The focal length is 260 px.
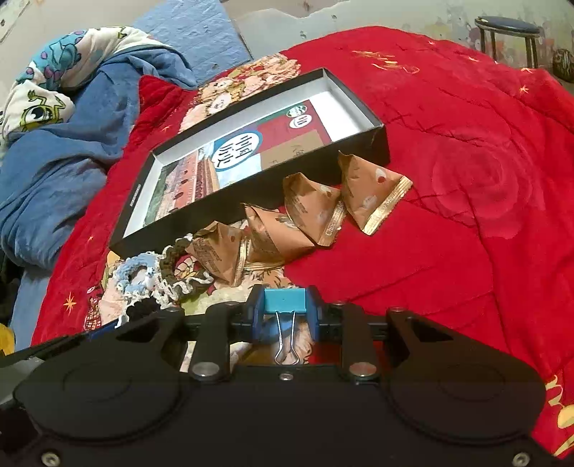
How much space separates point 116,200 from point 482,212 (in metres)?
0.522

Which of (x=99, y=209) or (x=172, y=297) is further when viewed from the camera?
(x=99, y=209)

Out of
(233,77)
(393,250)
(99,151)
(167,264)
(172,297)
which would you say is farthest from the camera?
(233,77)

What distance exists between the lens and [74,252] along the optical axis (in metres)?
0.373

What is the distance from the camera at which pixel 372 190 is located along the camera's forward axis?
7.17 inches

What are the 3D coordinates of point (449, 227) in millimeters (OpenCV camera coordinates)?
(115, 1, 162)

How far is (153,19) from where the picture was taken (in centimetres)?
69.6

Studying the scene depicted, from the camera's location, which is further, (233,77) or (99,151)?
(233,77)

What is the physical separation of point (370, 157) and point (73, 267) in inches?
18.13

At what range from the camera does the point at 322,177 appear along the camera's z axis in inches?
8.88

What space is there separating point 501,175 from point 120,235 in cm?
40.7

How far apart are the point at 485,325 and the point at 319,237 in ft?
0.426

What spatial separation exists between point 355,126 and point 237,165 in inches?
5.78

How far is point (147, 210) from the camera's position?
13.46 inches

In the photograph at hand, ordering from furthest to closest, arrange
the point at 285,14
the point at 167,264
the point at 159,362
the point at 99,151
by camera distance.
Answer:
1. the point at 285,14
2. the point at 99,151
3. the point at 167,264
4. the point at 159,362

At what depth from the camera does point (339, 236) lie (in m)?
0.196

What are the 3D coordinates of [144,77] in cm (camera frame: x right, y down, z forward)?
(-40.5, -42.6, 60.2)

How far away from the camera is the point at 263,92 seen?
364 mm

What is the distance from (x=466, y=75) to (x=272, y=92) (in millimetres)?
294

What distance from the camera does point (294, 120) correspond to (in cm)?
33.0

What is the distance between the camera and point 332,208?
0.200 metres

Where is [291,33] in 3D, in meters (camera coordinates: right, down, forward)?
(0.025, -0.739, 0.836)
